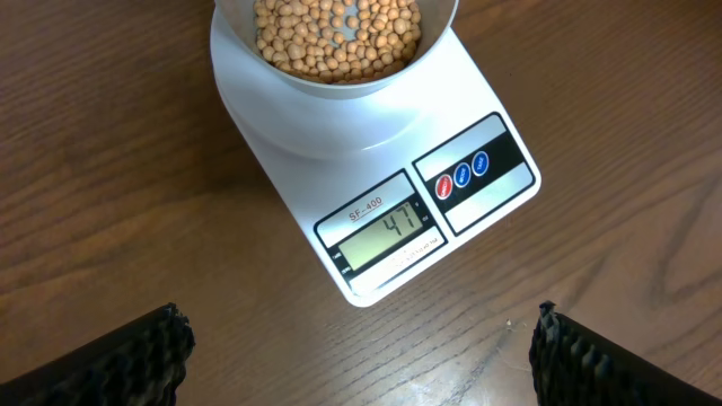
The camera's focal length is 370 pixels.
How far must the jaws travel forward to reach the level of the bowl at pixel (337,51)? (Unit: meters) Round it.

0.14 m ahead.

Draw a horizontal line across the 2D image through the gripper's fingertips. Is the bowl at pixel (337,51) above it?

Yes.

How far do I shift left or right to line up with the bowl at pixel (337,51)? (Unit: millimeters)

Probably 14 mm left.

